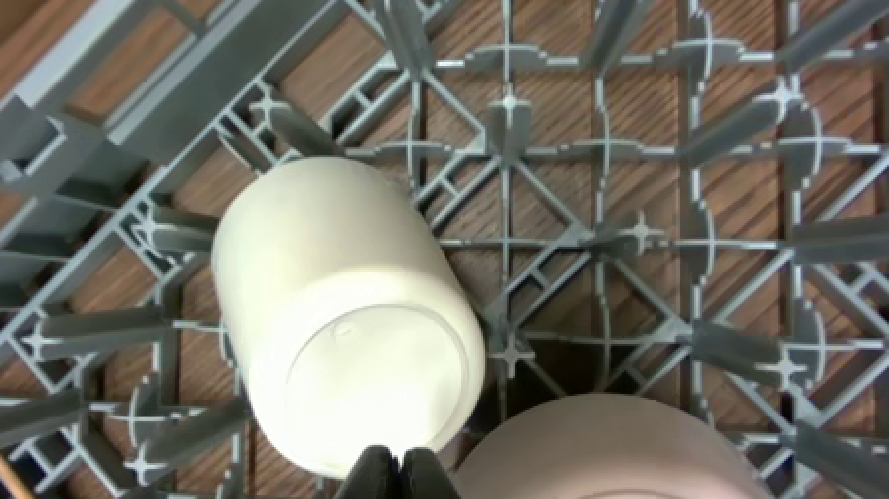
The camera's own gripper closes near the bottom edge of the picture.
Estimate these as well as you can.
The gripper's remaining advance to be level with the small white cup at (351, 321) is 4.3 centimetres.
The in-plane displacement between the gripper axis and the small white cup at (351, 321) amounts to 0.9 centimetres left and 0.2 centimetres up.
